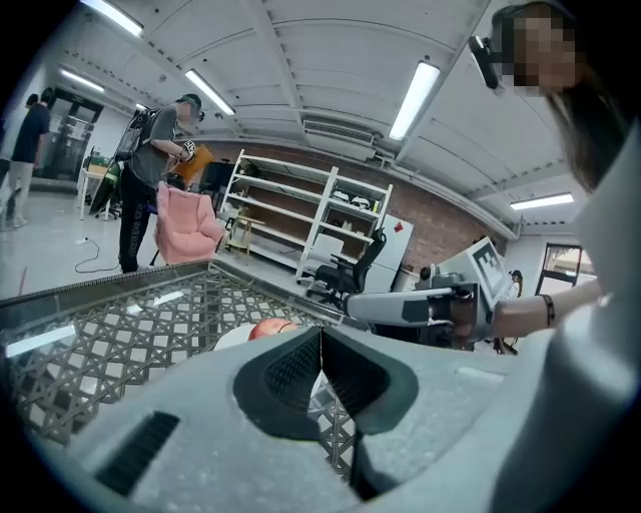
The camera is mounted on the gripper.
Input: camera to the pink armchair at pixel (185, 225) distance pls
Output: Approx. 1.3 metres.
Input: For the apple at pixel (271, 328) and pixel (460, 240), which is farther from the camera?
Output: Pixel (460, 240).
Input: Find the depth of pixel (371, 227).
Output: Approx. 3.0 metres.
